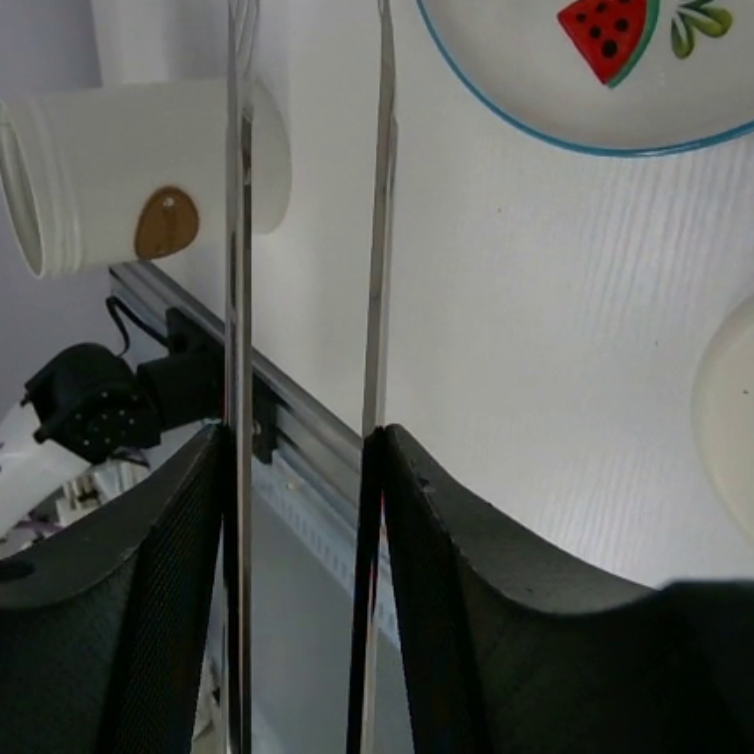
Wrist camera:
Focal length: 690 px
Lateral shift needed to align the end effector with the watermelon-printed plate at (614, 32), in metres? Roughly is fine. 0.10 m to the right.
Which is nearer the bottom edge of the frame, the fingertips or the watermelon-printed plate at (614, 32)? The fingertips.
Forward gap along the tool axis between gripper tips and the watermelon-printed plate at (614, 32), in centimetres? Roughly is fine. Roughly 14 cm.
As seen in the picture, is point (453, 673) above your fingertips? No.
